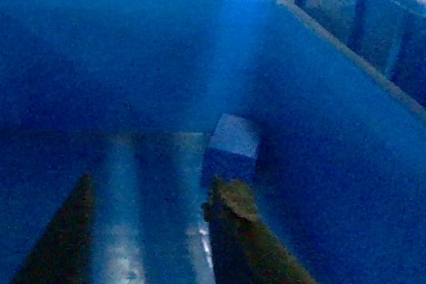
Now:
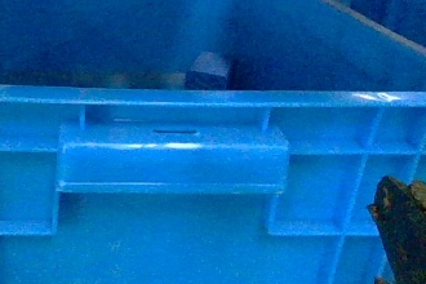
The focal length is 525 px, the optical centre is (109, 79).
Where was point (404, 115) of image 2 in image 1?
out of view
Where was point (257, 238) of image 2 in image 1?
out of view
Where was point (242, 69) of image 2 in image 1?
[273, 143]
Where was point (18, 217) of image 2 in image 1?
out of view
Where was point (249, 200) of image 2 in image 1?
out of view
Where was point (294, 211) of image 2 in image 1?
out of view
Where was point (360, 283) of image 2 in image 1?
out of view
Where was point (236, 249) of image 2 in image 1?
out of view
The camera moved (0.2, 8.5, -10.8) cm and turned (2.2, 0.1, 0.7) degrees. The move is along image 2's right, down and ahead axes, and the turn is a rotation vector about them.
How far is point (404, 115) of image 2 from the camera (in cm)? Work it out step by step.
Same point in image 1: out of view, so can't triangulate
Estimated depth ≈ 24.0 cm
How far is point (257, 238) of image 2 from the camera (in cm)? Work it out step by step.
Same point in image 1: out of view, so can't triangulate
Estimated depth ≈ 27.0 cm
